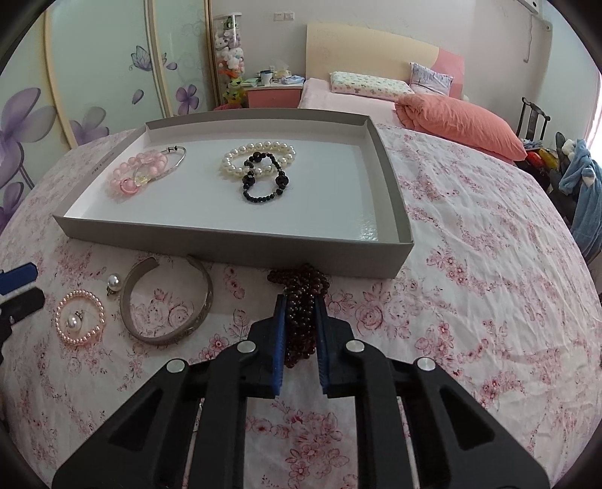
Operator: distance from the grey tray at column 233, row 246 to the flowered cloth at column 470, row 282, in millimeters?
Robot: They're about 167mm apart.
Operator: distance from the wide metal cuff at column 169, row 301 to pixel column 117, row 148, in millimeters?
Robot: They're about 252mm apart.
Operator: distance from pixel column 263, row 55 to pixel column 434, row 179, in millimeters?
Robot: They're about 2174mm apart.
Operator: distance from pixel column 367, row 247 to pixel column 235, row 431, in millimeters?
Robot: They're about 100mm apart.
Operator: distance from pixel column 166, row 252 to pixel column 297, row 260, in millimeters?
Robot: They're about 95mm apart.
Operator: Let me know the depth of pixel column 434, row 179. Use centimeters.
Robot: Roughly 21.8cm.
